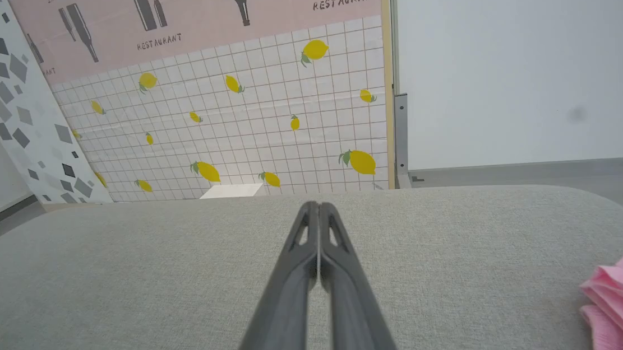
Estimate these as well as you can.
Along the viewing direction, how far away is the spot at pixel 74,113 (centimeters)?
98.0
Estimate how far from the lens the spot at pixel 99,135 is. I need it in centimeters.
100.2
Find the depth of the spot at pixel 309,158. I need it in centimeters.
85.6
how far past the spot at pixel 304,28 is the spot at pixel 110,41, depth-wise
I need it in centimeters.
12.6
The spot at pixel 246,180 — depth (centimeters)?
94.9
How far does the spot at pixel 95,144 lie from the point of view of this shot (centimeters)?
102.4
